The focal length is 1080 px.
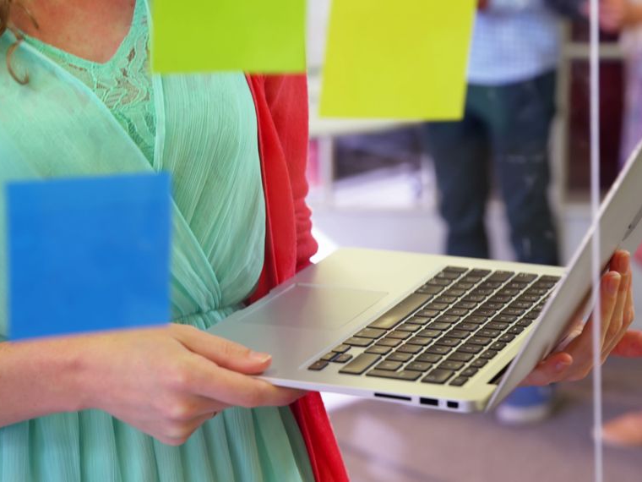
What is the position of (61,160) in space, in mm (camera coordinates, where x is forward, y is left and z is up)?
(603, 143, 44)

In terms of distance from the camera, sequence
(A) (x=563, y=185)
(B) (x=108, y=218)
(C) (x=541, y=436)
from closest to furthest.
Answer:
(B) (x=108, y=218), (C) (x=541, y=436), (A) (x=563, y=185)

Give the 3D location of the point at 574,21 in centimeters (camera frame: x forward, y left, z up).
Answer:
(236, -56, 48)

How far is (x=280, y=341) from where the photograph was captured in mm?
644

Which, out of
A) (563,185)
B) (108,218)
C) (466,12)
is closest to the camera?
(108,218)

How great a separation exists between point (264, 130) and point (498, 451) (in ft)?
4.96

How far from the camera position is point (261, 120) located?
702mm

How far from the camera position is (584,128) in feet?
8.09

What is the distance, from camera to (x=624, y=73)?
2436mm

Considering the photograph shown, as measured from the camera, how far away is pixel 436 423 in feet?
7.23

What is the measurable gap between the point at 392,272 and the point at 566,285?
0.29 metres

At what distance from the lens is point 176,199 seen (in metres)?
0.66

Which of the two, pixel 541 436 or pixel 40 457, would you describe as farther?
pixel 541 436

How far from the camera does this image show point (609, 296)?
1.98 feet

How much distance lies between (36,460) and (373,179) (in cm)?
211

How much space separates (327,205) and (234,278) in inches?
80.1

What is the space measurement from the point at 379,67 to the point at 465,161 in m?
1.61

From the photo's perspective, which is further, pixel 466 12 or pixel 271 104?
pixel 271 104

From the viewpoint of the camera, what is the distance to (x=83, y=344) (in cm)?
57

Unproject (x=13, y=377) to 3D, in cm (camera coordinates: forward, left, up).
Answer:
(59, 16, -7)

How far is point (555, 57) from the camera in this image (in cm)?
207

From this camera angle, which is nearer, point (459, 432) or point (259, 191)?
point (259, 191)

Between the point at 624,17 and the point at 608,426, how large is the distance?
0.80m
